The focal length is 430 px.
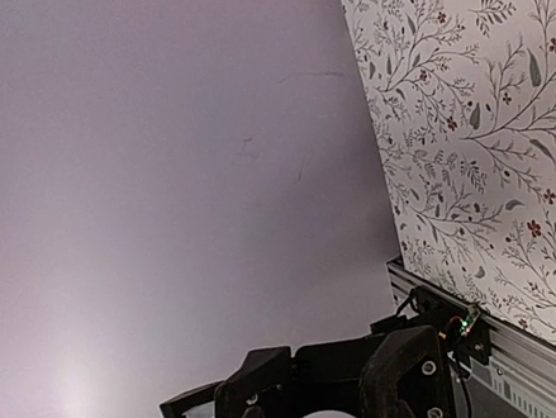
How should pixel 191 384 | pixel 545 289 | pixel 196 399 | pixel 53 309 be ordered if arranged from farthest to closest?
1. pixel 191 384
2. pixel 53 309
3. pixel 196 399
4. pixel 545 289

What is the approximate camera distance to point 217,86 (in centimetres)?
72.2

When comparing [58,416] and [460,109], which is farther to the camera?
[58,416]

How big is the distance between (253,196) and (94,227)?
0.940ft

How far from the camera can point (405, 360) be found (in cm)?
15.8

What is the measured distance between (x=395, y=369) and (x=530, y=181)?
1.023ft

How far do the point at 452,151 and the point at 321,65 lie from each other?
0.35 meters

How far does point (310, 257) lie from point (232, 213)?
16.5 cm

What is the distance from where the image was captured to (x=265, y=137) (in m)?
0.75

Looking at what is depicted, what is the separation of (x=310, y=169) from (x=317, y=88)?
0.15 metres

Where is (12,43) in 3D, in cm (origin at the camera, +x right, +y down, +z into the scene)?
(-48.2, -28.8, 63.6)

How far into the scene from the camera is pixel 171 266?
0.74 metres

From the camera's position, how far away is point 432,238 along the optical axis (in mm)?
606

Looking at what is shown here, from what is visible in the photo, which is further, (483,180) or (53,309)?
(53,309)

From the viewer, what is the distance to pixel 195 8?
27.42 inches

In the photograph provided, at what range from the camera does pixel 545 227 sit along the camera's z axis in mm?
362

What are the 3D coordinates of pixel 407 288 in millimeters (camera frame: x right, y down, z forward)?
(233, 145, 752)

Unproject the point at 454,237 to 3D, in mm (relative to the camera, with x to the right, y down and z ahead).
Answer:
(236, 39, 547)

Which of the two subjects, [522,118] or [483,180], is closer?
[522,118]

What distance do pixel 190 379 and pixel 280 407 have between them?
64.5 cm

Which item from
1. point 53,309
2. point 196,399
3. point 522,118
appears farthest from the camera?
point 53,309

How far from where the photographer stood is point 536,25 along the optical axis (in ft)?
0.97

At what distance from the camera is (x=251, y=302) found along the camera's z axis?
77.6 centimetres
